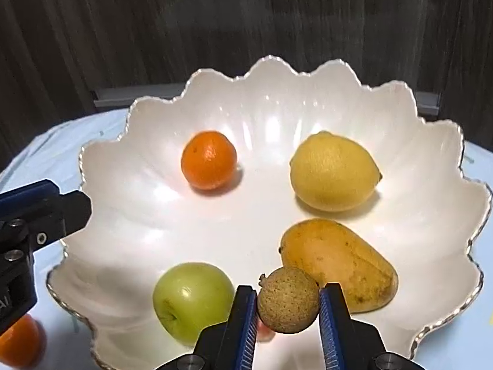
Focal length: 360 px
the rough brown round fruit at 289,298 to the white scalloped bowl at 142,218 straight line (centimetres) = 19.4
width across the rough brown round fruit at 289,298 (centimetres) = 2.0
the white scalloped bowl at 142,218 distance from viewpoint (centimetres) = 26.8
